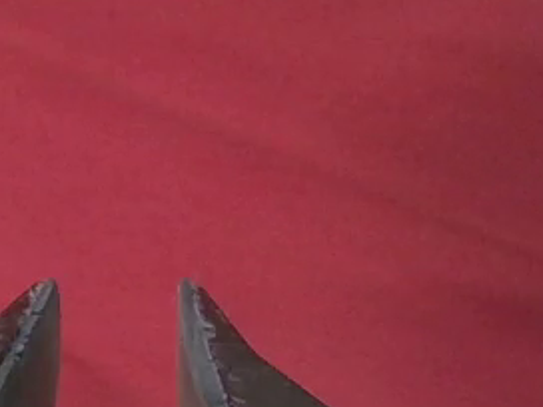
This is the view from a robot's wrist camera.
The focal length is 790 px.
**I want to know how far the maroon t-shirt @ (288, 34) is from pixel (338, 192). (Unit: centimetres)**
Roughly 4.7 cm in a straight line.

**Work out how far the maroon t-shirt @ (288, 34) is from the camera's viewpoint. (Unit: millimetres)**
Approximately 227 mm.

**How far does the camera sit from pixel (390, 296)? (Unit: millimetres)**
Roughly 226 mm from the viewpoint.

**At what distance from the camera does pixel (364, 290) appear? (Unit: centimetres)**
22.9 cm or so.

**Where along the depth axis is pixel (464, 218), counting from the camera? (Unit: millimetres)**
About 215 mm from the camera.

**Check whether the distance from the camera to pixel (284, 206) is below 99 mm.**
No

